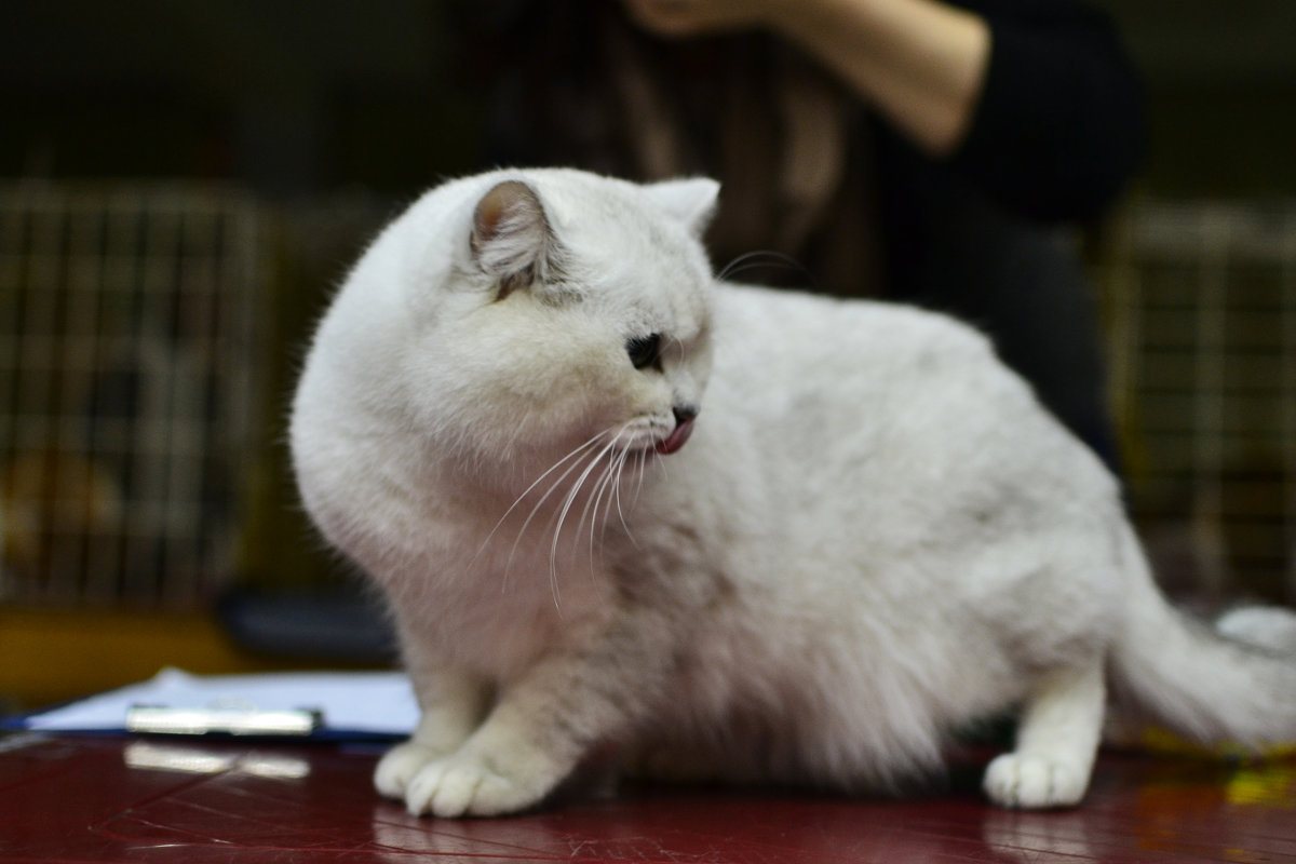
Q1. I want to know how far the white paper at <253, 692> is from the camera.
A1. approximately 97.6 centimeters

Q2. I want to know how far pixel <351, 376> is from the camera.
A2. approximately 74.4 centimeters

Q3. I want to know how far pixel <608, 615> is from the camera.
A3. approximately 75.6 centimeters

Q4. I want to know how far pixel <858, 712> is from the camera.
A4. approximately 84.3 centimeters

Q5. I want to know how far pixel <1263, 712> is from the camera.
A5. approximately 86.4 centimeters

